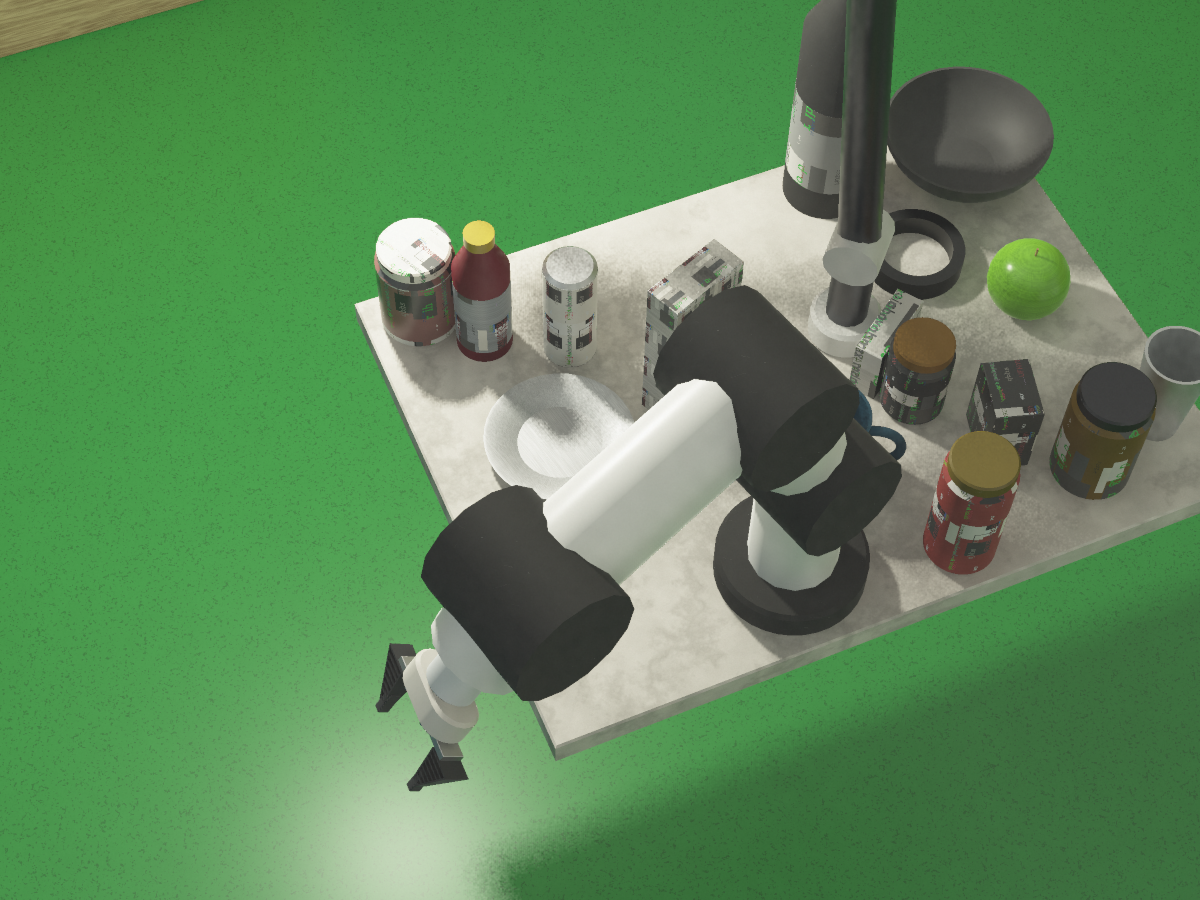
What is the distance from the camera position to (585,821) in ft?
8.529

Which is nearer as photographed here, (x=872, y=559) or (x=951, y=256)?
(x=872, y=559)

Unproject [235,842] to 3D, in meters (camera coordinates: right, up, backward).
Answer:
(-0.458, -0.493, -2.578)

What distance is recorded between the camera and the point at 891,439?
192.9cm

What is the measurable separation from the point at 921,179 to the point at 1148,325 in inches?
41.24

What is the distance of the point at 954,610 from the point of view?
277.4 cm

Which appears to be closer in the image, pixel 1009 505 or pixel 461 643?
pixel 461 643

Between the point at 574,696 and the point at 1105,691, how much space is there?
110.8cm

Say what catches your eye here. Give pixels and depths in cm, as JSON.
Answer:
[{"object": "jar", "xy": [415, 281], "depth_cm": 197.0}]

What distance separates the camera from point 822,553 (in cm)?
177.0

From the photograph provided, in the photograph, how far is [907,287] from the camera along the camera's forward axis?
2.086 metres

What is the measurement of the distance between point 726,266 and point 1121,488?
442mm

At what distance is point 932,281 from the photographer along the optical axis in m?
2.083

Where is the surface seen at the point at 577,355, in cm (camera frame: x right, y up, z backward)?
(-2.2, 9.3, -202.8)

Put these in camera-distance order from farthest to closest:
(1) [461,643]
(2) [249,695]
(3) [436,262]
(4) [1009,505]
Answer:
(2) [249,695] → (3) [436,262] → (4) [1009,505] → (1) [461,643]

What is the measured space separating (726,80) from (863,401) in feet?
4.837

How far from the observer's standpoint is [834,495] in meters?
1.697

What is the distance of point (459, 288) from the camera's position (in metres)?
1.964
